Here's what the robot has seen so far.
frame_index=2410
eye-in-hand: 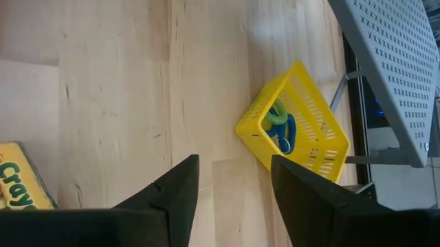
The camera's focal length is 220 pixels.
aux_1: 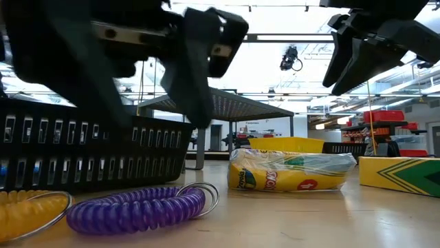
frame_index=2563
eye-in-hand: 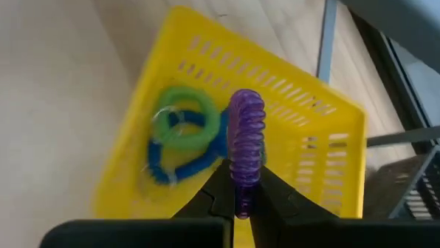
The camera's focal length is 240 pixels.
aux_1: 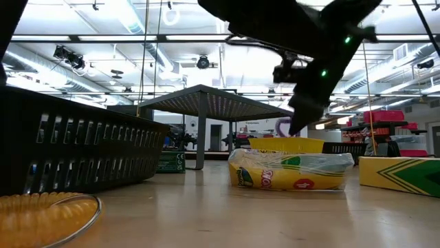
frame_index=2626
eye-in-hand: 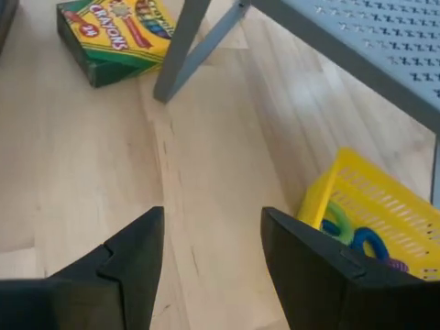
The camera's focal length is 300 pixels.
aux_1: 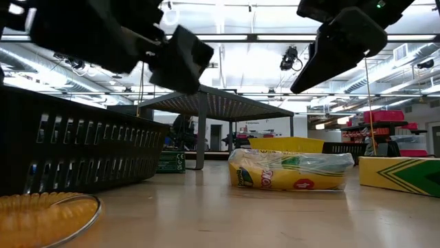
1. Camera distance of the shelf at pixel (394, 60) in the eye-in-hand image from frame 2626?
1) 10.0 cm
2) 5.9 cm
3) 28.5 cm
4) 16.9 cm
4
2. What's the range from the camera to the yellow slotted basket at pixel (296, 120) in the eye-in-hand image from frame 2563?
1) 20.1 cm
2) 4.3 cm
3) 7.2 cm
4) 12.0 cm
1
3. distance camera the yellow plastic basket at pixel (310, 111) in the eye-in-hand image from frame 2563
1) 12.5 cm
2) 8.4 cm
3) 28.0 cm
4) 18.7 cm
4
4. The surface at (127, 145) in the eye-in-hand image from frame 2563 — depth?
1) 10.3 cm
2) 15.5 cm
1
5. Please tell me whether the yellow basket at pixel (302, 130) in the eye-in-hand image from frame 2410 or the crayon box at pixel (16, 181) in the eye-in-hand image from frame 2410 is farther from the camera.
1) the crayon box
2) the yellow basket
2
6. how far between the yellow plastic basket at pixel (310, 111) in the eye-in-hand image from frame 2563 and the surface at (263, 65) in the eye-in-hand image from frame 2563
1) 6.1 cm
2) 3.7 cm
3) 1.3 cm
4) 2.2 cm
1
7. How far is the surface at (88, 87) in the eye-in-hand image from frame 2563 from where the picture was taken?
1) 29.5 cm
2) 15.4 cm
2
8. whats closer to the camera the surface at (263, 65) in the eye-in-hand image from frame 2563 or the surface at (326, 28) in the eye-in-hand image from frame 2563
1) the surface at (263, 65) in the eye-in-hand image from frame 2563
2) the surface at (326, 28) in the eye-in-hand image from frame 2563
1
